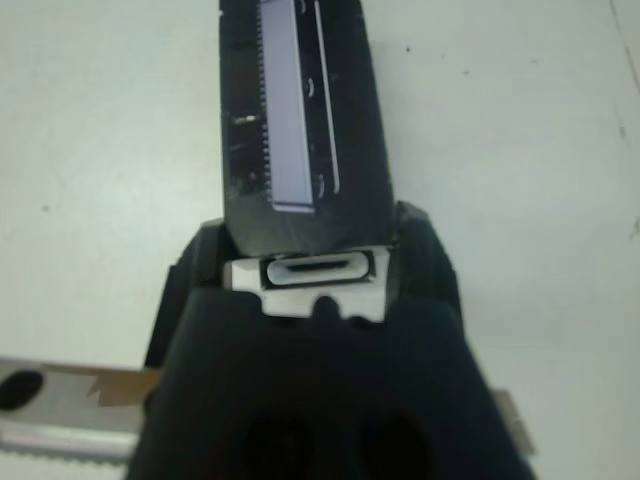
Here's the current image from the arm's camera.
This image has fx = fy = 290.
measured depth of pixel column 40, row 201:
0.148 m
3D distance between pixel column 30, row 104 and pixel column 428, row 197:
0.212 m
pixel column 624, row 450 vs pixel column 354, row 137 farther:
Pixel column 624, row 450
